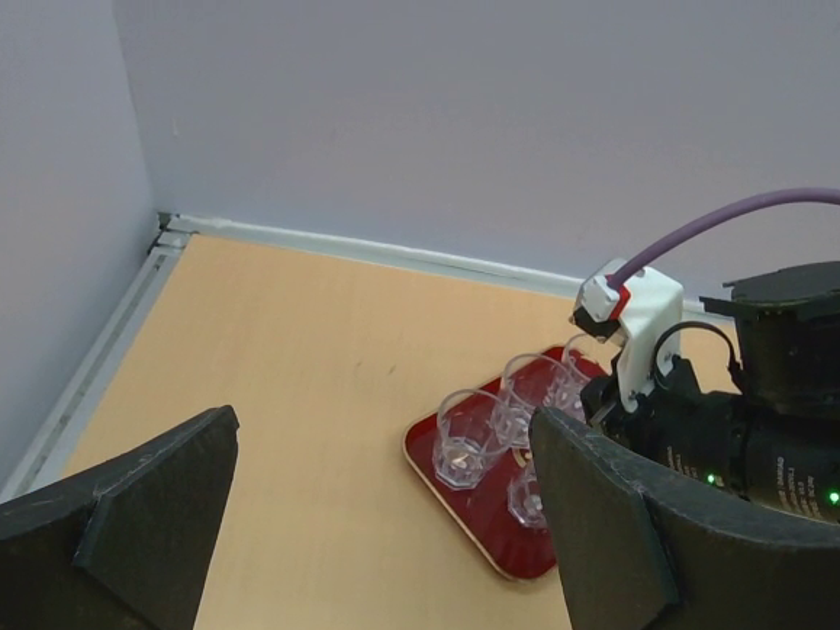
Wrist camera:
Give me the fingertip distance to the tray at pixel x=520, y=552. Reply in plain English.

Straight-line range from the fingertips to the tray: 0.348 meters.

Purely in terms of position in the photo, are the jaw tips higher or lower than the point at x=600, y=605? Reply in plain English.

The jaw tips are higher in the photo.

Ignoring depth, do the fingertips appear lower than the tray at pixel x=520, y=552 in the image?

No.

